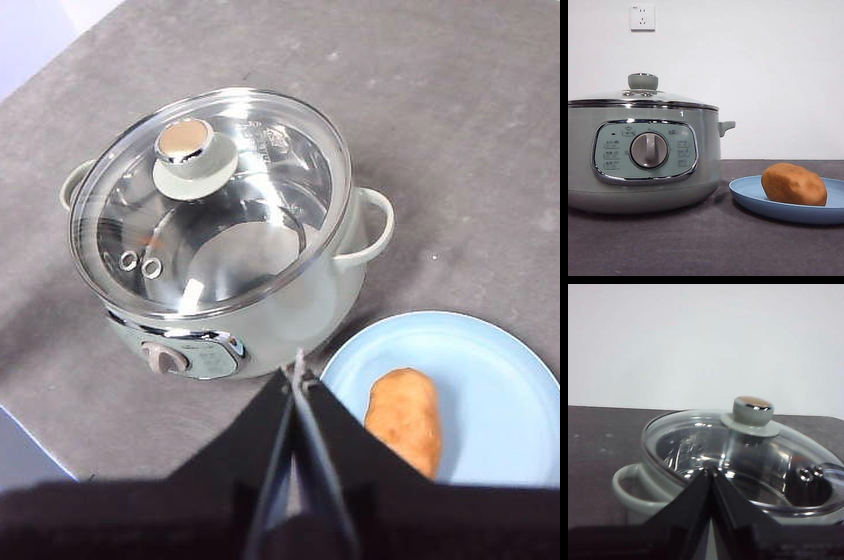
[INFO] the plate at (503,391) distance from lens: 42.7cm.
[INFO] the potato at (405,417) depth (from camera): 38.5cm.
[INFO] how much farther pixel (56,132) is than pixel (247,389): 26.9cm.
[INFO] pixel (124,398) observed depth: 51.2cm.
